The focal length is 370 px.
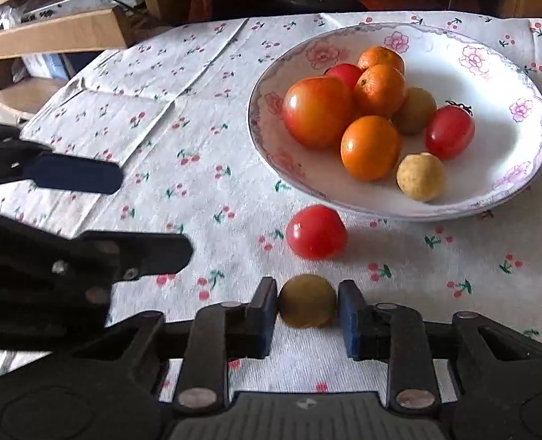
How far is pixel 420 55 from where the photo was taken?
0.780 feet

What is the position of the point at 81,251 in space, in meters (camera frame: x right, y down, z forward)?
(-0.055, 0.010, 0.098)

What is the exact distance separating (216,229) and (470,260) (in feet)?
0.444

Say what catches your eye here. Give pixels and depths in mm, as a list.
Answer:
- brown longan (307, 300): 133 mm

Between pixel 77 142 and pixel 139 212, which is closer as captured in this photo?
pixel 139 212

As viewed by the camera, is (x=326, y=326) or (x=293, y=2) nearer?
(x=326, y=326)

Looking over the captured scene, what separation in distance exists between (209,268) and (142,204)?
7.1cm

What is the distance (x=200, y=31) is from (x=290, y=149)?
241 mm

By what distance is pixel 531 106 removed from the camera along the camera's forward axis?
0.566ft

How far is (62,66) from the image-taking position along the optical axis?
63.2cm

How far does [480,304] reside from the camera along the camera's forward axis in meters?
0.148

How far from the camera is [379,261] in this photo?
17.4 cm

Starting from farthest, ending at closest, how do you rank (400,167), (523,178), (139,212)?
(139,212) → (400,167) → (523,178)

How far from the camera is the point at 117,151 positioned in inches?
10.46

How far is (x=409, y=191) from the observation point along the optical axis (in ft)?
0.549

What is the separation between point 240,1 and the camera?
392 millimetres

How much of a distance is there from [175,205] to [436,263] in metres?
0.152

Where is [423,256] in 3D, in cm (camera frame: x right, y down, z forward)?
(7.4, 1.9, 16.9)
